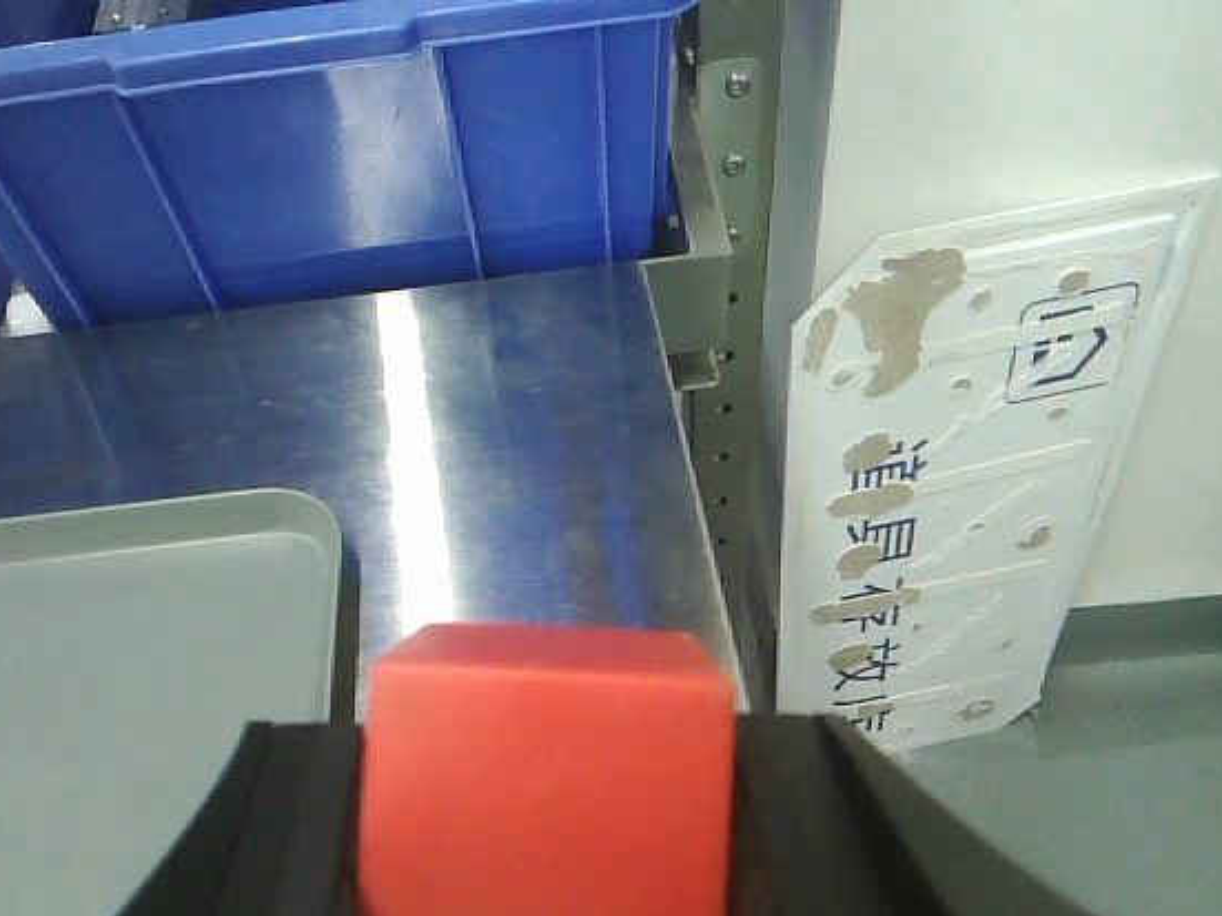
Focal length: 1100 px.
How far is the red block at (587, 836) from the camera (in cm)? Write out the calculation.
Physical span ≈ 3.2 cm
Endpoints: (359, 825), (727, 844)
Apparent span = sqrt((727 - 359)^2 + (844 - 825)^2) = 368 px
Depth = focal length * physical span / apparent span = 1100 * 3.2 / 368 = 9.6 cm
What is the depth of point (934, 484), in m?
0.92
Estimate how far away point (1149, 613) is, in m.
1.15
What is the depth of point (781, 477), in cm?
90.3
